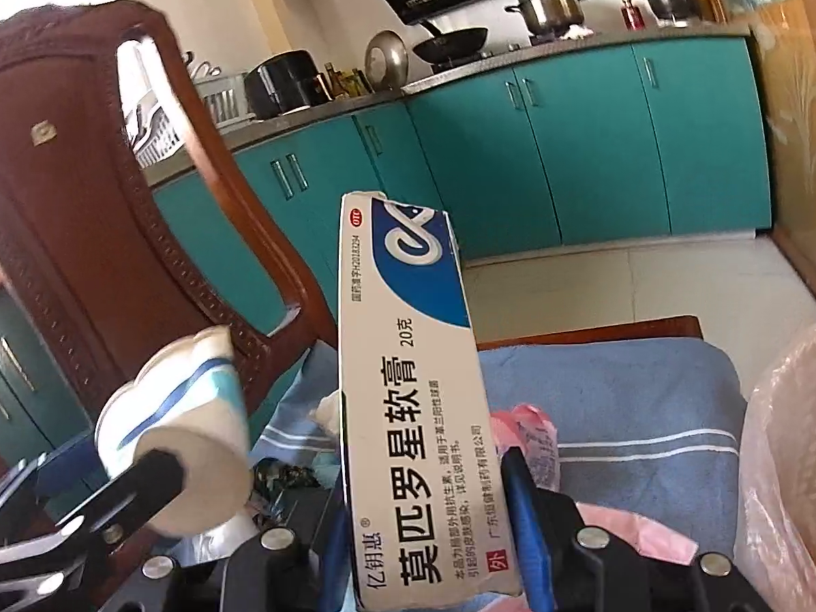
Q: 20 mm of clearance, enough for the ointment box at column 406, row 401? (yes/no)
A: no
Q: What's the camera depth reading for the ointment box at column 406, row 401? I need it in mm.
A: 110
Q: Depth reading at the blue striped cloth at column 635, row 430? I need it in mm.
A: 269
